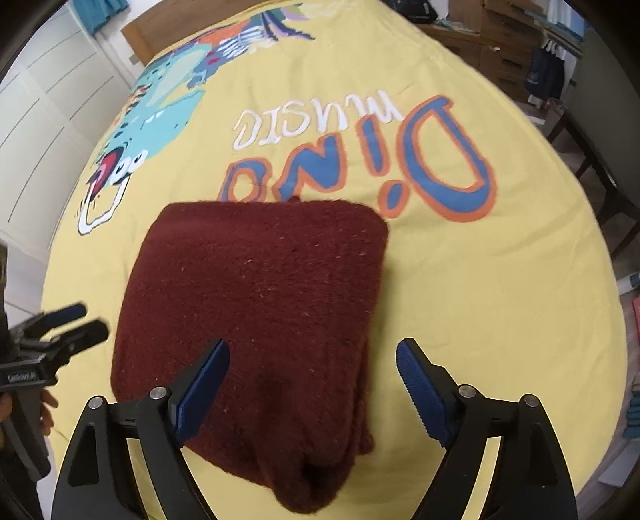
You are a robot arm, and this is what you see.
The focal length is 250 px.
Which is nearer to us in this shot, the point at 509,331 or the point at 238,137?
Answer:
the point at 509,331
I want to know how far the point at 270,322 is from the camera.
Answer:
about 161 millimeters
Camera distance of the point at 144,341?
Answer:
about 176 millimeters
Along the viewing direction, how far away is the point at 127,388?
Answer:
about 166 millimeters
